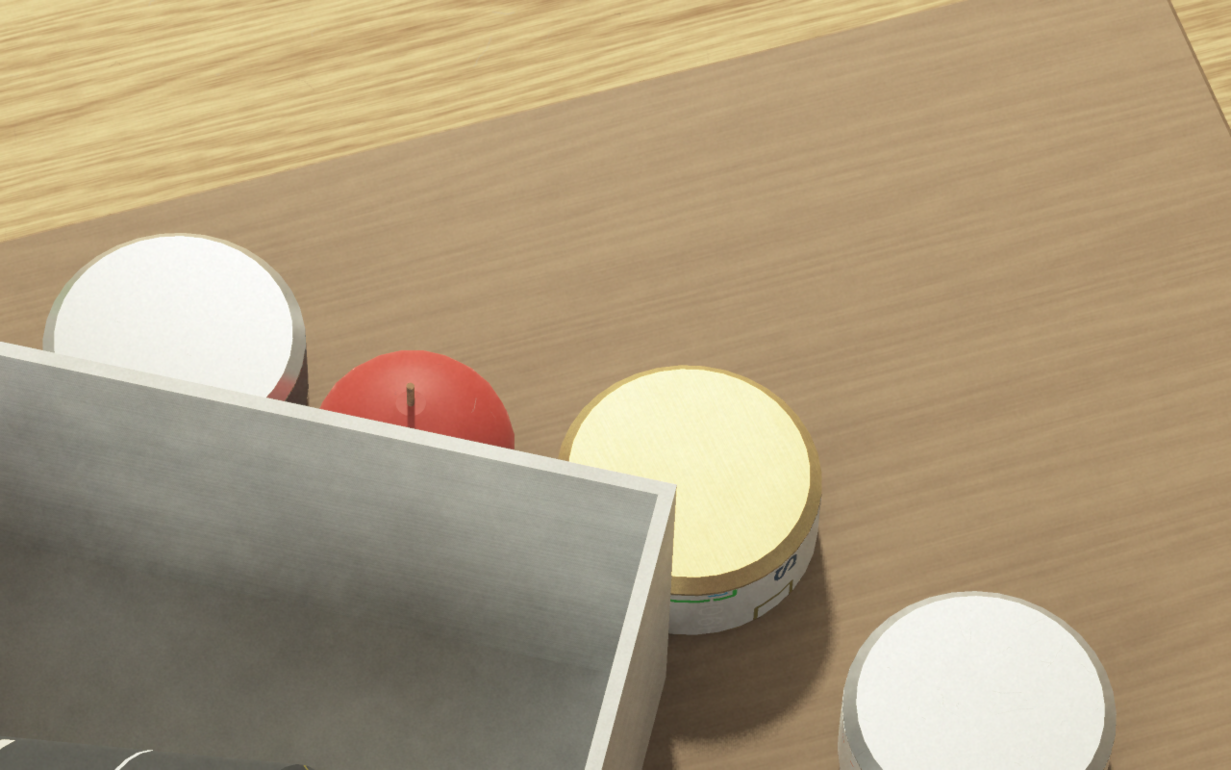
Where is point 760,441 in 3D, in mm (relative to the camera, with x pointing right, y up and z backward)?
(46, -18, -1552)

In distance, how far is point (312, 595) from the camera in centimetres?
154.5

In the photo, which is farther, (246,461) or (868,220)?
(868,220)

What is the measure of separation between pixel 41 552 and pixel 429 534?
144 millimetres

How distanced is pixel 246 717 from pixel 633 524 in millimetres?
155

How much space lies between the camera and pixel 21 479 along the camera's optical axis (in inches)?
60.07

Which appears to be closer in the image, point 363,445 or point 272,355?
point 363,445

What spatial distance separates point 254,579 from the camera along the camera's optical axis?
1.55 meters

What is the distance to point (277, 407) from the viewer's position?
4.775 feet

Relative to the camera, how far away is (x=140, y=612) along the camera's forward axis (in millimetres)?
1551

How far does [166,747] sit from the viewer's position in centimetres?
152.6

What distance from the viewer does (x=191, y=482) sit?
150.2cm

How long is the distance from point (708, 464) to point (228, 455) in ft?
0.53

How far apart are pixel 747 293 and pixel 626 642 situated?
9.31 inches

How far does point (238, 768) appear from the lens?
4.405 feet

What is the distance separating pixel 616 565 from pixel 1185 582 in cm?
20.2

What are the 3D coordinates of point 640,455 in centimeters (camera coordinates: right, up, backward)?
(0.8, -2.3, -154.8)

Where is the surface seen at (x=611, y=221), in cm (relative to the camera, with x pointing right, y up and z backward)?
(-0.1, 5.5, -163.7)

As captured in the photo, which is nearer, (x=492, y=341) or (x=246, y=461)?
(x=246, y=461)

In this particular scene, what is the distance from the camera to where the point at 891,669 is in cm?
150.9
